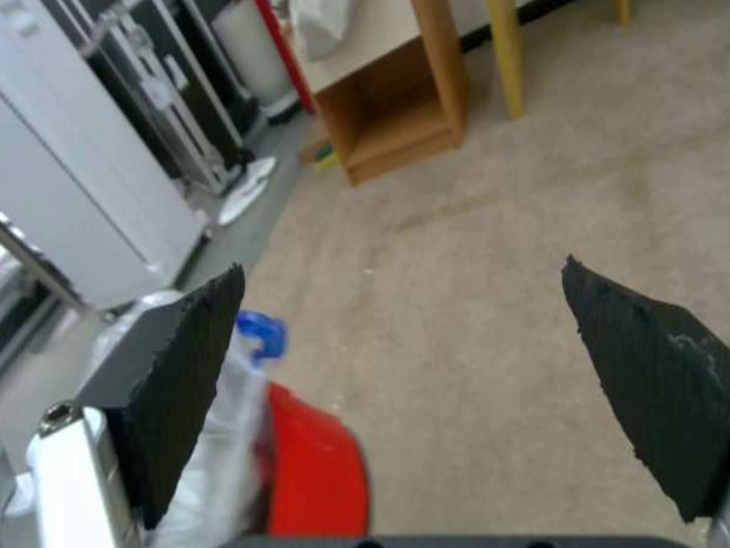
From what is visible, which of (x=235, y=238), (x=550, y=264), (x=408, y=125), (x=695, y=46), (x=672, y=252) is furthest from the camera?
(x=235, y=238)

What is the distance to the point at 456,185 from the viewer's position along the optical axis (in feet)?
3.557

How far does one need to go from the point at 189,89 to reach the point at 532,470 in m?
1.958

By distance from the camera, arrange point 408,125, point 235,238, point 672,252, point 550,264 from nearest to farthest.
1. point 672,252
2. point 550,264
3. point 408,125
4. point 235,238

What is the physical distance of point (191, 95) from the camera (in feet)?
6.365

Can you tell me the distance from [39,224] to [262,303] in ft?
3.293

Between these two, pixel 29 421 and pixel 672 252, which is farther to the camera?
pixel 29 421

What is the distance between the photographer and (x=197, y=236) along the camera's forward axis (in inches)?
68.54

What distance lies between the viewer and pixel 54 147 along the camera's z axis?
52.38 inches

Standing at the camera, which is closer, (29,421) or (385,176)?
(385,176)

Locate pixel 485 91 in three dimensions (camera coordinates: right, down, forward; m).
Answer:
(0.394, -0.448, 1.288)

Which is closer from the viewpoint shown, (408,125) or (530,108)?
(530,108)

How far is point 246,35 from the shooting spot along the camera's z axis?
2006 millimetres

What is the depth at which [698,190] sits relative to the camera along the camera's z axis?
0.700 metres

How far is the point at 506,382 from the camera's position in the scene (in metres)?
0.682

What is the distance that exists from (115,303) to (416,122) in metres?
1.431

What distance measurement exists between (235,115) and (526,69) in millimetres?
1722

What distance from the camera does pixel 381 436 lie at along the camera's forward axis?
2.459 ft

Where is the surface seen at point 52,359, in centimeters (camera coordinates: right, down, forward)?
(-156.2, 32.1, 198.9)

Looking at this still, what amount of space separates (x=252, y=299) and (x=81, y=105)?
0.822 meters

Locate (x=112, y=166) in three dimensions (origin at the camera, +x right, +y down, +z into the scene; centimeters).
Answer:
(-93.6, -29.8, 148.1)

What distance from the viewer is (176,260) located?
1636mm

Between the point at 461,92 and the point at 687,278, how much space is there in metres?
0.805
